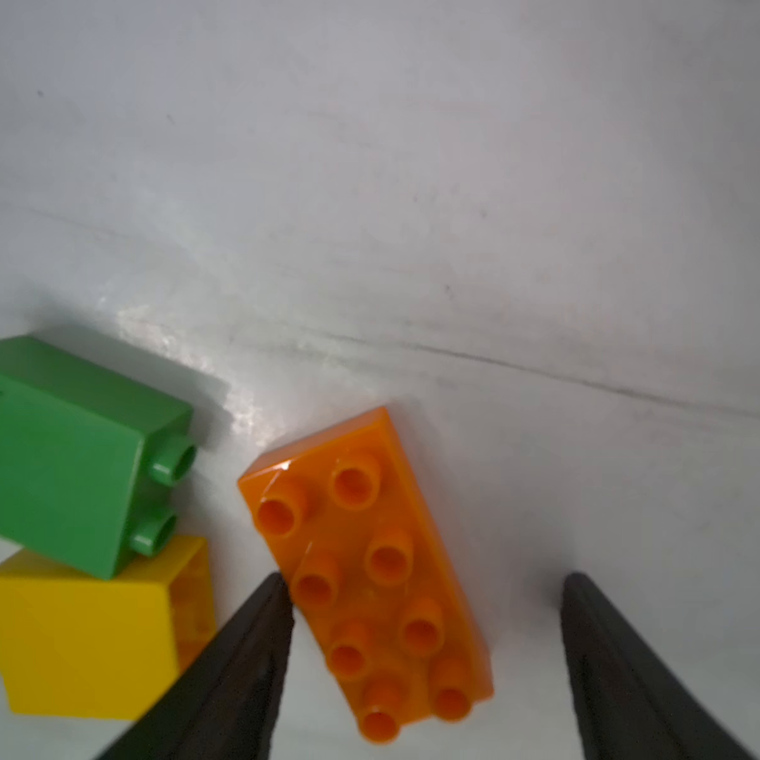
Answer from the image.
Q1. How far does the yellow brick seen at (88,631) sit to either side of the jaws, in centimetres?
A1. Left 6.9 cm

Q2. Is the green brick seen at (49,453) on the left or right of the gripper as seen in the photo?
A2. Left

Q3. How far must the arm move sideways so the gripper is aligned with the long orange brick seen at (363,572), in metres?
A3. Left 0.013 m

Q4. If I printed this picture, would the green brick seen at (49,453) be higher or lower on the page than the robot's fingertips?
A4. Higher

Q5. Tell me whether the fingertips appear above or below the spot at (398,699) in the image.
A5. Above

